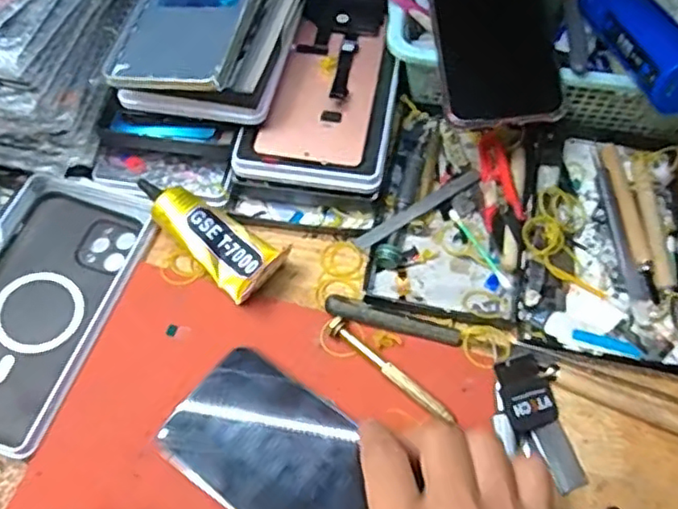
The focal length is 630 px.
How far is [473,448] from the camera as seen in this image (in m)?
0.305

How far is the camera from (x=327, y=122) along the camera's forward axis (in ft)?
1.425

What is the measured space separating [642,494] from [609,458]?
24mm

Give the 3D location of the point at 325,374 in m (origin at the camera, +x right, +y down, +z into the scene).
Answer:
(-0.008, 0.073, 0.386)

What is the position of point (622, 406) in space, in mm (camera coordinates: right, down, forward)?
(165, 88, 370)

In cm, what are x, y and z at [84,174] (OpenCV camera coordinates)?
(-18.0, -5.7, 44.9)

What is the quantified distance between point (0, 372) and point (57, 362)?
0.033 meters

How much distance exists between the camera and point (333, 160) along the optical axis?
1.380 feet

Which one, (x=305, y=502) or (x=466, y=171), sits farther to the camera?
(x=466, y=171)

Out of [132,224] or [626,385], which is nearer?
[626,385]

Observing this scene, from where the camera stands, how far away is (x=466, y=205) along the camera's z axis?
44.5 centimetres

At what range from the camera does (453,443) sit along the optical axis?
12.01 inches

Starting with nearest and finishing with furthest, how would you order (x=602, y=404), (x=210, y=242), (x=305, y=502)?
(x=305, y=502)
(x=602, y=404)
(x=210, y=242)

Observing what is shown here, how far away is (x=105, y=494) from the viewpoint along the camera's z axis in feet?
1.147

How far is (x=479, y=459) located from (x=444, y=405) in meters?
0.071

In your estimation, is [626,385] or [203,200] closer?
[626,385]

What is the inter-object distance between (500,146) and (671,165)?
0.119m

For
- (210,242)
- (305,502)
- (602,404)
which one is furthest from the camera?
(210,242)

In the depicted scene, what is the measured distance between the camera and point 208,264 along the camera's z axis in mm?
413

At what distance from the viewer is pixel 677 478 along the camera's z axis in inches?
13.89

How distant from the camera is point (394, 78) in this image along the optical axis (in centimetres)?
45.4

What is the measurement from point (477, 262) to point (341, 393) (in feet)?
0.418

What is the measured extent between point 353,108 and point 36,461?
29.6cm
